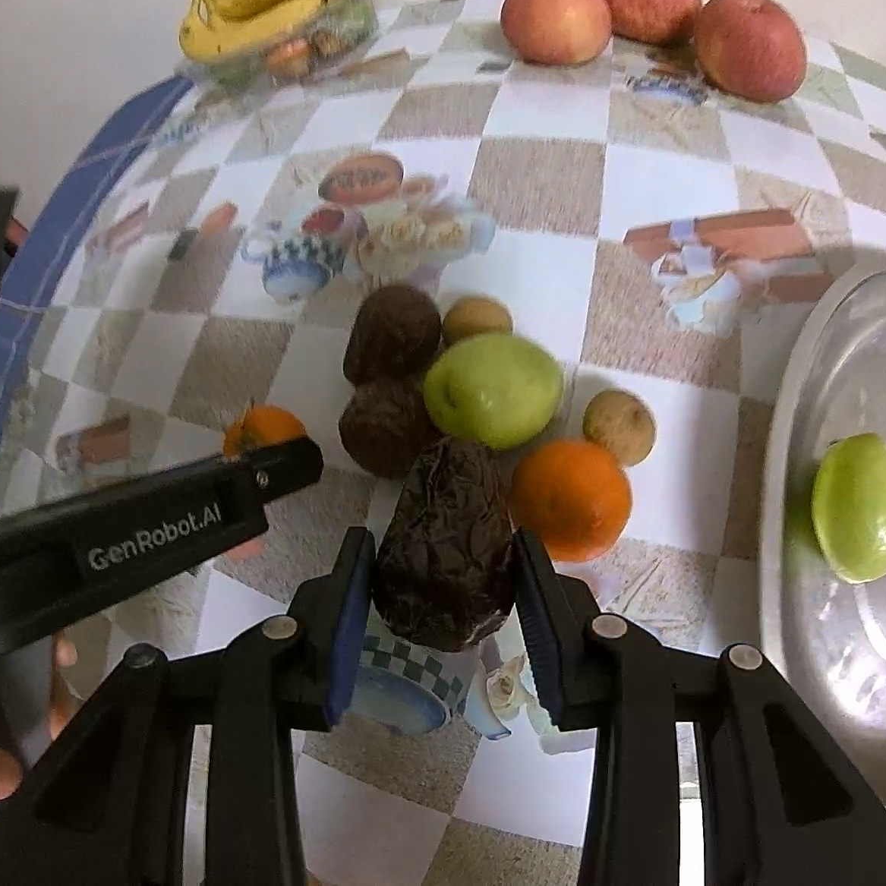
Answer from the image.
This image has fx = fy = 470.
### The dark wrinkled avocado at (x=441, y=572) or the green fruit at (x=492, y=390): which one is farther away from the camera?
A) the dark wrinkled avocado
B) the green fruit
B

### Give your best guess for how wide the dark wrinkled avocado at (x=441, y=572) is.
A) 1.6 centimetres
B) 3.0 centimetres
B

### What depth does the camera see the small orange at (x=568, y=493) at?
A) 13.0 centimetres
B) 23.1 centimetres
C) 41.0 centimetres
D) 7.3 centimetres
A

